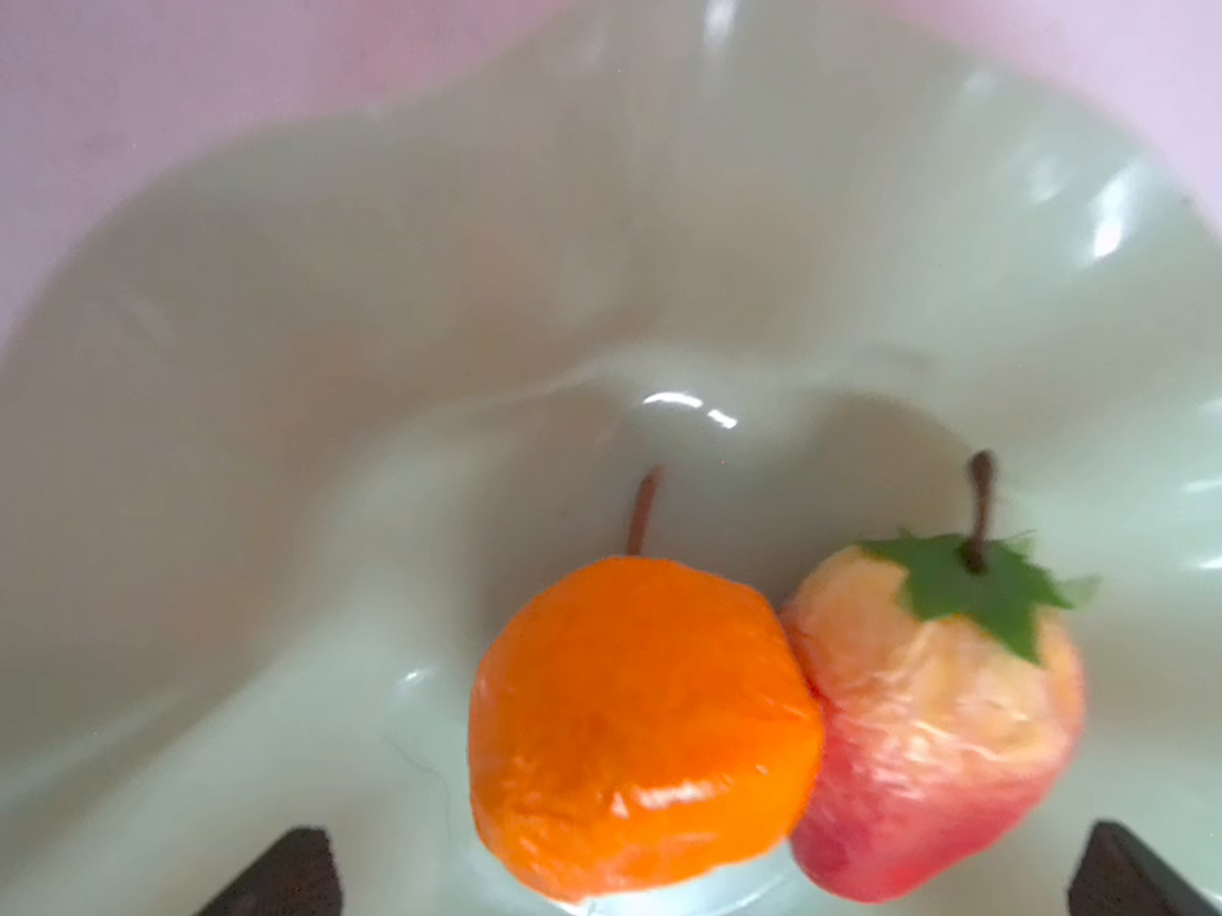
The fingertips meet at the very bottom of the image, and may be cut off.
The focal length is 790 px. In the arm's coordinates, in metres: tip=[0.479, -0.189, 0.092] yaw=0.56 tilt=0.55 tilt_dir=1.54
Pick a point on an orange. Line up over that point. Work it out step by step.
Orange: at (644, 720)
Where the gripper would land: (632, 796)
Gap right in the image ≈ 0.002 m
Gap up in the image ≈ 0.009 m
Image right, in the arm's axes = (cos(yaw), sin(yaw)) = (cos(0.56), sin(0.56)) = (0.847, 0.531)
Image up, in the arm's axes = (-sin(yaw), cos(yaw)) = (-0.531, 0.847)
Move = gap right × image right + gap up × image up = 0.002 × (0.847, 0.531) + 0.009 × (-0.531, 0.847) = (-0.003, 0.009) m
New position = tip + move = (0.479, -0.189) + (-0.003, 0.009) = (0.476, -0.180) m
Distance to move = √((-0.003)² + 0.009²) = 0.009 m
Lined up before the move (within 0.02 m)? 0.009 < 0.02, so yes
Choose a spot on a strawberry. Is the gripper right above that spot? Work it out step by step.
Strawberry: at (927, 622)
Where the gripper would land: (632, 796)
Gap right in the image ≈ 0.055 m
Gap up in the image ≈ 0.018 m
Image right, in the arm's axes = (cos(yaw), sin(yaw)) = (cos(0.56), sin(0.56)) = (0.847, 0.531)
Image up, in the arm's axes = (-sin(yaw), cos(yaw)) = (-0.531, 0.847)
Move = gap right × image right + gap up × image up = 0.055 × (0.847, 0.531) + 0.018 × (-0.531, 0.847) = (0.037, 0.044) m
New position = tip + move = (0.479, -0.189) + (0.037, 0.044) = (0.516, -0.145) m
Distance to move = √(0.037² + 0.044²) = 0.057 m
Lined up (within 0.02 m)? 0.057 ≥ 0.02, so no
